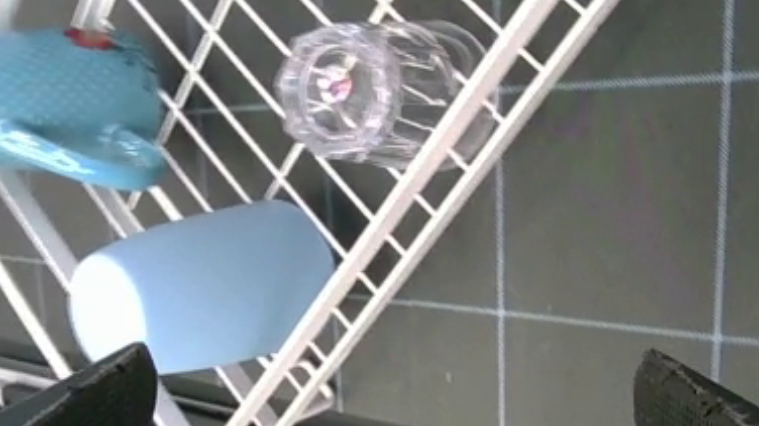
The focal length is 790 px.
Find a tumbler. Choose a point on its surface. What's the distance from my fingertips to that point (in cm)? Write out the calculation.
Where the fingertips would meet: pixel (391, 367), depth ≈ 14.9 cm
Tumbler: pixel (202, 287), depth ≈ 33.6 cm
Ahead = object depth - fingertip depth = 33.6 - 14.9 = 18.7 cm
Right of the fingertips ≈ -8.4 cm
Down from the fingertips ≈ -1.1 cm
Distance = √(ahead² + right² + down²) = √(18.7² + (-8.4)² + (-1.1)²) = 20.5 cm
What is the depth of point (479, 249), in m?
0.396
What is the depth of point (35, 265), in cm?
63.6
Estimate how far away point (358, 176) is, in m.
0.427
